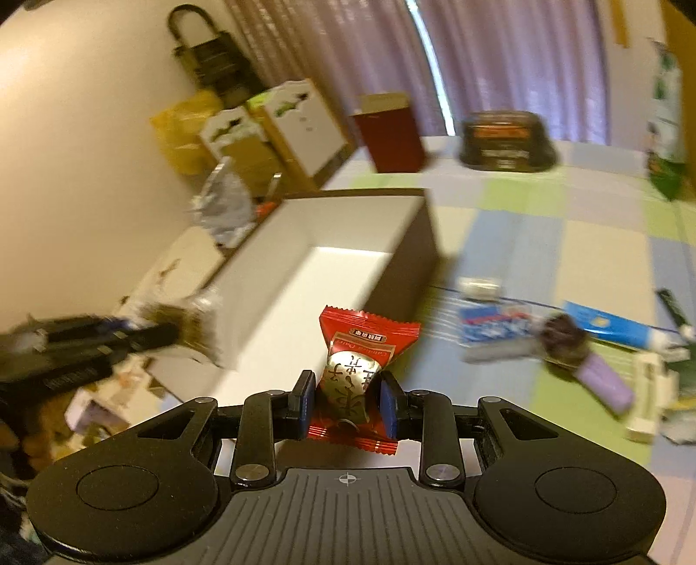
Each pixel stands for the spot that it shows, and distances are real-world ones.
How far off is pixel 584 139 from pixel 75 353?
1762mm

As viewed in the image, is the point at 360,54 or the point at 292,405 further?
the point at 360,54

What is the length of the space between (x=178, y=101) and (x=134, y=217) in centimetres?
69.0

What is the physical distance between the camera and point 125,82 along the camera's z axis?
109.2 centimetres

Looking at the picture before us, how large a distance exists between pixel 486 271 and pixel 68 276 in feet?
5.62

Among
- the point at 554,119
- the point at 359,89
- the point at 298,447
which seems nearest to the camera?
the point at 298,447

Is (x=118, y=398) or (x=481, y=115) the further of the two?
(x=118, y=398)

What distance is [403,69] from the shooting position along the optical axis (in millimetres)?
1308

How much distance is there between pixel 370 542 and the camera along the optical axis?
0.04 metres

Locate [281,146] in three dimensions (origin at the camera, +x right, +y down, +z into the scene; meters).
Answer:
(-0.252, -0.599, 1.147)

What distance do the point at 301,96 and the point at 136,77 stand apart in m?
0.95

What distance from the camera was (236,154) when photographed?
122.1 cm

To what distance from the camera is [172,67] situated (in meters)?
1.26

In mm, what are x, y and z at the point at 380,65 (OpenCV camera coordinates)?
(175, -1188, 1329)

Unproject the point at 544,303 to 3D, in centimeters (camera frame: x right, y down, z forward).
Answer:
(24.0, 0.4, 34.2)

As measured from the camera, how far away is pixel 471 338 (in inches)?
12.69

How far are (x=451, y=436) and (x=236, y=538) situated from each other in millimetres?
53

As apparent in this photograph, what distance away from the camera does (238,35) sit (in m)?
1.46

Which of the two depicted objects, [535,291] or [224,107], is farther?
[224,107]

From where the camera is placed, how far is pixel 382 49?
1.25 metres

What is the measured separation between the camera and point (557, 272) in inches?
14.20

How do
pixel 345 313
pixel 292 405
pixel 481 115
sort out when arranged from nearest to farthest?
pixel 292 405 < pixel 345 313 < pixel 481 115

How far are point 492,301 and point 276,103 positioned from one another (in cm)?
114.1
